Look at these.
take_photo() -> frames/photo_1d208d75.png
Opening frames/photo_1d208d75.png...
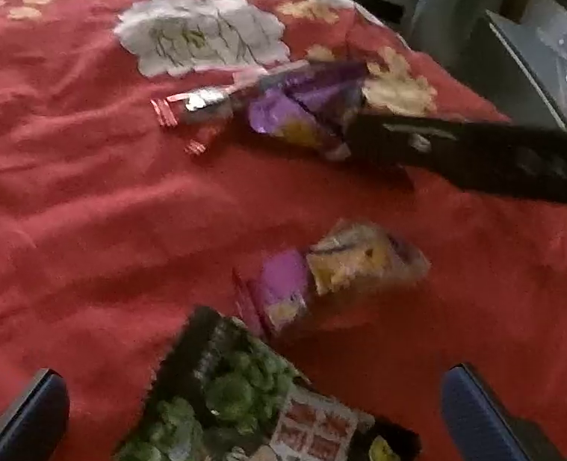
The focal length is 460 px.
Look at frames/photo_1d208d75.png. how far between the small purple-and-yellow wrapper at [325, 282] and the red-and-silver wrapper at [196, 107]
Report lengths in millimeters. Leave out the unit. 105
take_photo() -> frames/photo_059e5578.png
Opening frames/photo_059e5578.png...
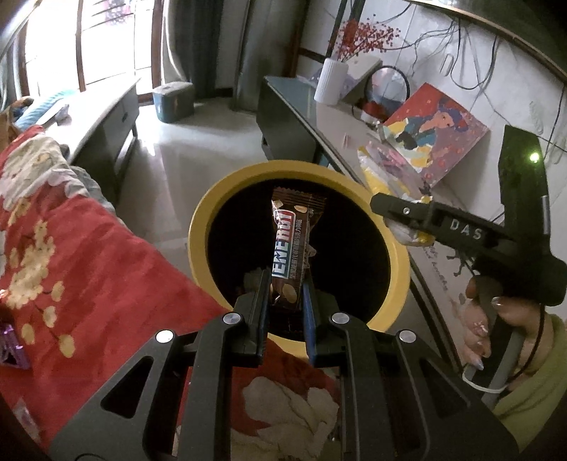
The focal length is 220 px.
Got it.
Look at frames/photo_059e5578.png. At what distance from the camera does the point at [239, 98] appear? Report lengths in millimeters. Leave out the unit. 1450
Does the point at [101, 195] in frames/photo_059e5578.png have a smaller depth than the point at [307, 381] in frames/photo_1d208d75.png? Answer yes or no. no
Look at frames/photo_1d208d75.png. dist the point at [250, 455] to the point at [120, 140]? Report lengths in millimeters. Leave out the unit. 137
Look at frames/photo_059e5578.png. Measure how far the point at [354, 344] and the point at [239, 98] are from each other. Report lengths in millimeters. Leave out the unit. 1757
